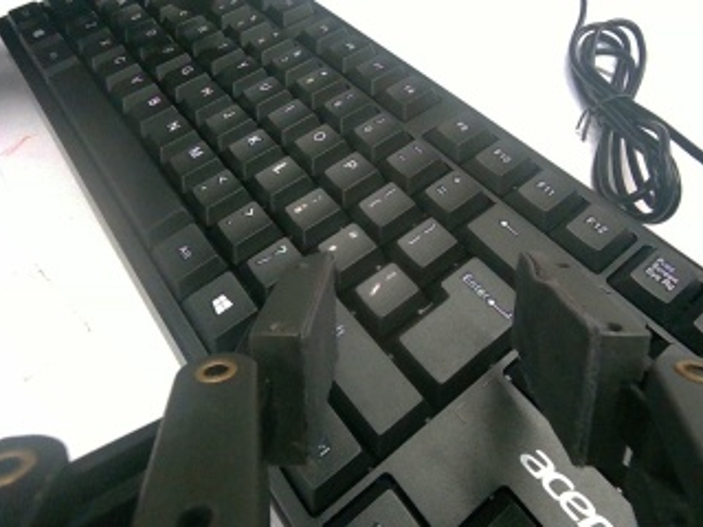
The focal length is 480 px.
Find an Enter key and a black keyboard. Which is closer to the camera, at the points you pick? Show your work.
Enter key: at (458, 339), depth ≈ 12.3 cm
Black keyboard: at (269, 148), depth ≈ 16.6 cm
Comparison: 12.3 < 16.6
Answer: Enter key
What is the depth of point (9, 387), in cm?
14.4
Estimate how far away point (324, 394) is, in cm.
8.5
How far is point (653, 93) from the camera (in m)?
0.207
